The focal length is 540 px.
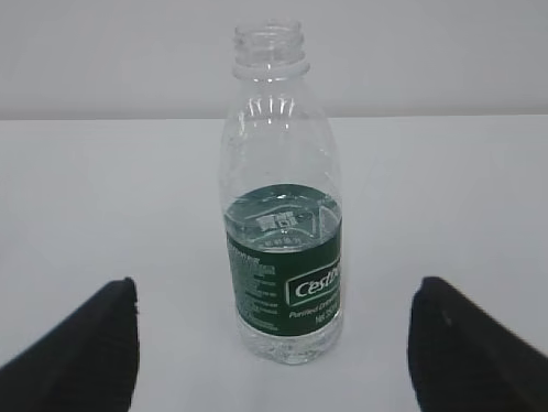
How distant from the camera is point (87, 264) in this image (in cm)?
37.7

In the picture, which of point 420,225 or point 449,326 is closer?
point 449,326

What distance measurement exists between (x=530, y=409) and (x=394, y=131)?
0.443m

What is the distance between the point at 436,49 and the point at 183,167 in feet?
0.818

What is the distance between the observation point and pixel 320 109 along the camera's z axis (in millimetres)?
525

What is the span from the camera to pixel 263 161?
0.778ft

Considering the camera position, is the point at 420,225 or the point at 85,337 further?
the point at 420,225

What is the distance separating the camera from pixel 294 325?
27.1cm

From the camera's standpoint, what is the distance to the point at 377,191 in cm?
42.3

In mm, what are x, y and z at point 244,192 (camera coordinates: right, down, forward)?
(-13, -6, 243)

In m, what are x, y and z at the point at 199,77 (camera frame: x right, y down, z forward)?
(-0.072, -0.125, 0.520)

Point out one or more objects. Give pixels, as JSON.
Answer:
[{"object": "water bottle", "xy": [282, 205]}]

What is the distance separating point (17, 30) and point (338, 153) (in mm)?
325

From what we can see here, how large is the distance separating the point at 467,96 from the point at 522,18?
8.2 centimetres

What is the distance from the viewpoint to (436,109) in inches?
20.52

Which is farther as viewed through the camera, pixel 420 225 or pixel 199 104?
pixel 199 104

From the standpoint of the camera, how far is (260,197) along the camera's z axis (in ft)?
0.794

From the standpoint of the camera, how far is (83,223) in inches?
16.47
